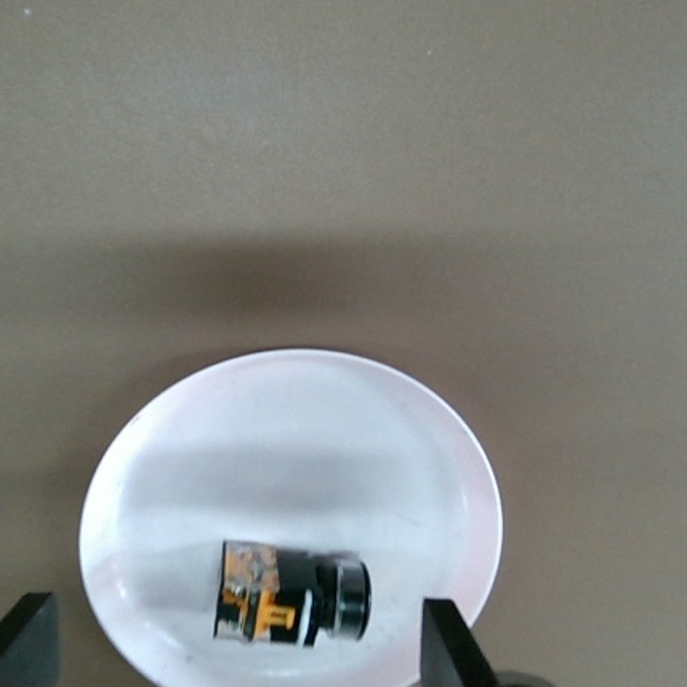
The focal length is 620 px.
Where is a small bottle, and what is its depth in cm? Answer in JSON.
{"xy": [285, 594], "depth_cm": 25.9}
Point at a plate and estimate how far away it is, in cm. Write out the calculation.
Pixel: (298, 417)
Endpoints: (151, 679), (427, 389)
Size in pixels = √((427 - 151)² + (679 - 389)²) = 400 px
Physical size ≈ 18.4 cm
Distance = focal length · physical size / size in pixels = 620 · 18.4 / 400 = 28.5 cm
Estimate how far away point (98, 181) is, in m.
0.239
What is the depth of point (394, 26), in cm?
23.0
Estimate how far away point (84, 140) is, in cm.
23.5
